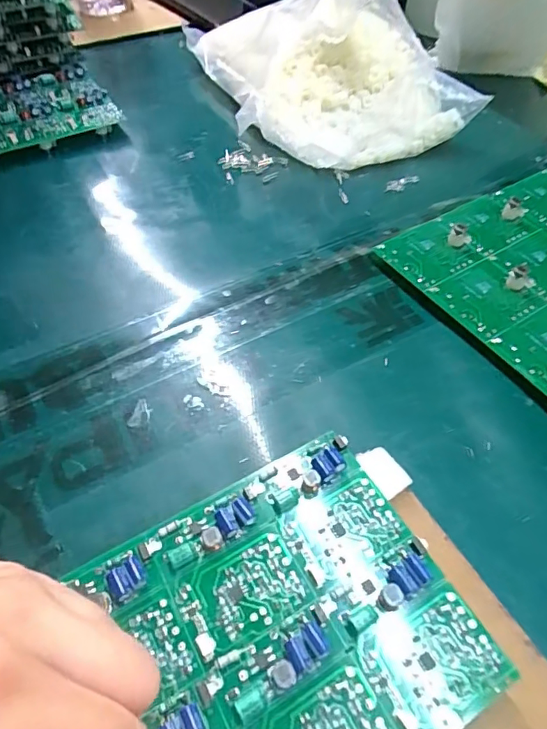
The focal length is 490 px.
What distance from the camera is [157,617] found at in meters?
0.175

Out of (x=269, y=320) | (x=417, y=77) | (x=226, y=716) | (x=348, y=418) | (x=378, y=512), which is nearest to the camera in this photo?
(x=226, y=716)

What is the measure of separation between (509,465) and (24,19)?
489mm

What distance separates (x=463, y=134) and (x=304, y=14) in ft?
0.514

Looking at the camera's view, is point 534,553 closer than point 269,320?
Yes

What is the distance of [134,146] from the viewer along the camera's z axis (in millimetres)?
382

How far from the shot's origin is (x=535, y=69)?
46.3 centimetres

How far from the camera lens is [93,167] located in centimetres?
35.4

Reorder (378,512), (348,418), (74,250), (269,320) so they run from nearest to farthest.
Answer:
(378,512) → (348,418) → (269,320) → (74,250)

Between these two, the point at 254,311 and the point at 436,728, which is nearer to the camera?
the point at 436,728

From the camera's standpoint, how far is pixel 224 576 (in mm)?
183

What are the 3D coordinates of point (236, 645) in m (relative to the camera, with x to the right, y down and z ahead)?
(-0.013, 0.096, 0.171)

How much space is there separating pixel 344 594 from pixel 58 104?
41.0cm

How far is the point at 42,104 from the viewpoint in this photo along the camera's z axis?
15.23 inches

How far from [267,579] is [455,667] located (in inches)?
2.70

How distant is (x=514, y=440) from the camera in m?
0.235

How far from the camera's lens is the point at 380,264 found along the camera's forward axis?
30.2cm

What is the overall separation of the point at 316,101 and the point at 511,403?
0.969ft

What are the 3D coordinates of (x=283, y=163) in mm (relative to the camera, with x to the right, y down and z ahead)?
(8, -153, 368)

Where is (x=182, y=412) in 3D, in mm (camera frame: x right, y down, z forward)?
(-45, 23, 239)

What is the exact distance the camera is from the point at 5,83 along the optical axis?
0.403 m

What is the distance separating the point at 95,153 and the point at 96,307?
0.160 meters
